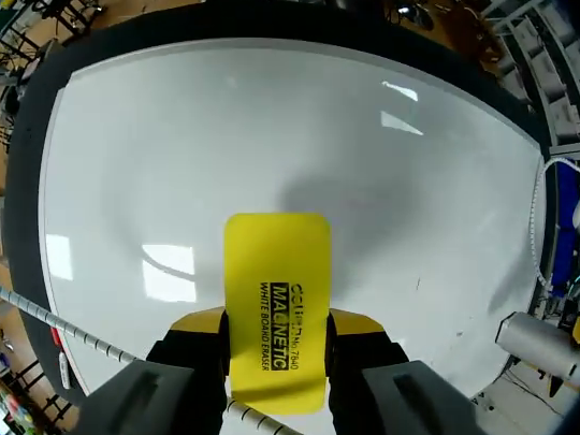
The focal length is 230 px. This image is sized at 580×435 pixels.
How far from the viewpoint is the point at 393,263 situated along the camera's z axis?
7.81 inches

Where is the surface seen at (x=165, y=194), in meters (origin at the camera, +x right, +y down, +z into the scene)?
(-0.106, -0.019, 0.173)

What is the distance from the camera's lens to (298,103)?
0.181 m

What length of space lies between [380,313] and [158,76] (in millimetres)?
324

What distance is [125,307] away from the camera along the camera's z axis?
0.561ft

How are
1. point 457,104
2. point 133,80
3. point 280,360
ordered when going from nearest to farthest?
point 280,360 → point 133,80 → point 457,104

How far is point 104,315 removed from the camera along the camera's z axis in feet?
0.550

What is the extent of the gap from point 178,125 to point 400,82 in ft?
0.742

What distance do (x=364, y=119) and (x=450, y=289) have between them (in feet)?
0.707

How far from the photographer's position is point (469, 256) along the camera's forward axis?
212 mm

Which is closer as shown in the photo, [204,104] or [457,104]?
[204,104]

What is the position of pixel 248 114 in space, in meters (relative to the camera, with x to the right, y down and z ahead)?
(-0.034, -0.088, 0.177)

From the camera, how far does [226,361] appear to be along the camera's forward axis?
8.8 centimetres

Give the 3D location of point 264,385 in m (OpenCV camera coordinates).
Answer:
(-0.012, 0.088, 0.095)

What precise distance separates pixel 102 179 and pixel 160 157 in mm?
72

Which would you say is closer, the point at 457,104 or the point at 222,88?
the point at 222,88

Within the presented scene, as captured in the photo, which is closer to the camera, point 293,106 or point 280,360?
point 280,360

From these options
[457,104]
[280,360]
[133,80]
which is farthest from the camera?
[457,104]

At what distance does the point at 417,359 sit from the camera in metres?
0.213

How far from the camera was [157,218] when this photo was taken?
6.79 inches

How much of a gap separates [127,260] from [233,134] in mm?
153

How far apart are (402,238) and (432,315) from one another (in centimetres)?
11.2

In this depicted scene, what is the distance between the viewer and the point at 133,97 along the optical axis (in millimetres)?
162
